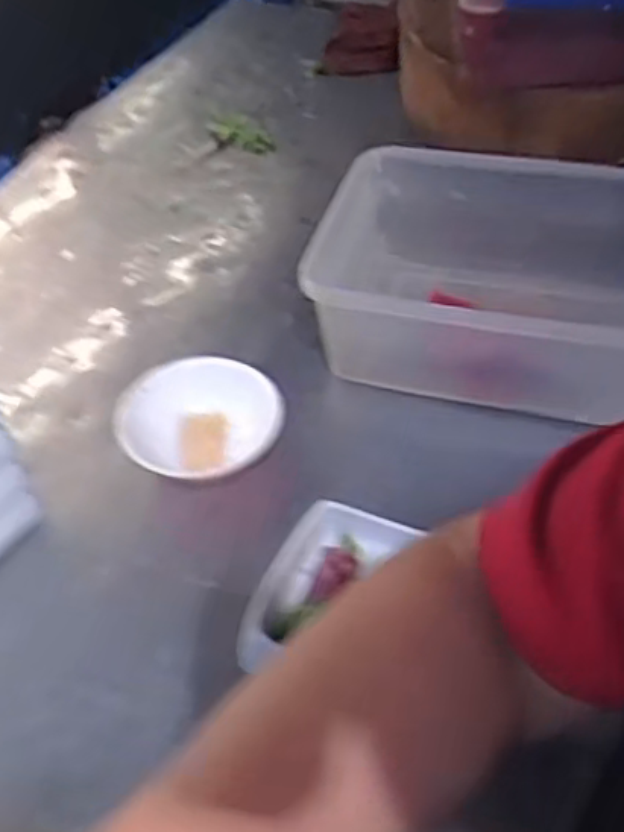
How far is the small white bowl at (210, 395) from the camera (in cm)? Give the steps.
Edges: (112, 417), (285, 417)
Physical span ≈ 13.8 cm
Apparent span = 285 - 112 = 173 px
Focal length ≈ 940 px
Depth = focal length × physical span / apparent span = 940 × 13.8 / 173 = 75.0 cm
